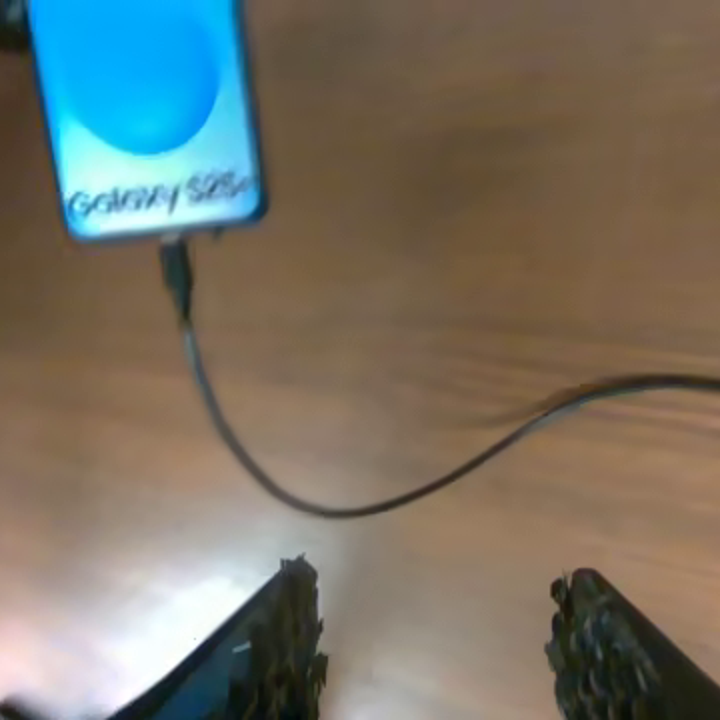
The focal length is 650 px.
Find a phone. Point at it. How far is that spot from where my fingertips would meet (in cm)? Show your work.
Where the fingertips would meet: pixel (444, 596), depth ≈ 9.5 cm
Phone: pixel (139, 59), depth ≈ 22.1 cm
Ahead = object depth - fingertip depth = 22.1 - 9.5 = 12.6 cm
Right of the fingertips ≈ -10.5 cm
Down from the fingertips ≈ -13.7 cm
Straight-line distance = √(ahead² + right² + down²) = √(12.6² + (-10.5)² + (-13.7)²) = 21.4 cm
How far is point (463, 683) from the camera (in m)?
0.365
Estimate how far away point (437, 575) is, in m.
0.380
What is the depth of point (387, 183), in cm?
42.7
